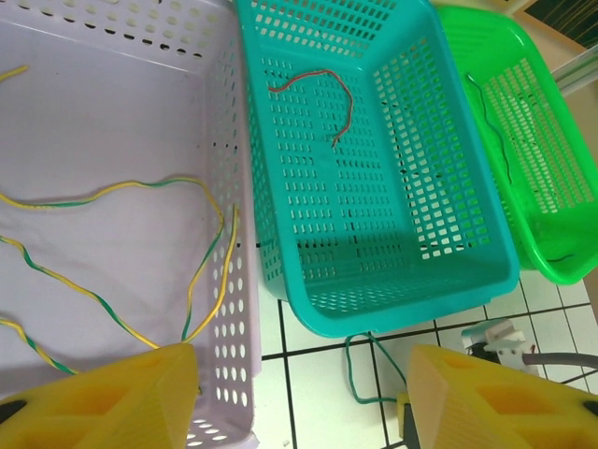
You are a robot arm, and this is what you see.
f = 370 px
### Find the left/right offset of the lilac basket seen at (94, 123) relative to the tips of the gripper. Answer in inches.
6.6 inches left.

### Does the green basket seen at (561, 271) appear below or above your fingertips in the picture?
The green basket seen at (561, 271) appears above the fingertips in the picture.

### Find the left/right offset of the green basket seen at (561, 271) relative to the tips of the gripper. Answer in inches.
11.8 inches right.

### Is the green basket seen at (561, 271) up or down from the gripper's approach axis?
Go down.

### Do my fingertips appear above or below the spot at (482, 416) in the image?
The fingertips appear above the spot at (482, 416) in the image.

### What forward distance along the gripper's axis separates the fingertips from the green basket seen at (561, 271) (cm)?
Still 28.7 centimetres.

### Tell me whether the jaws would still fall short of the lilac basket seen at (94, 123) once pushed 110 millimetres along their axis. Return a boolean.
True

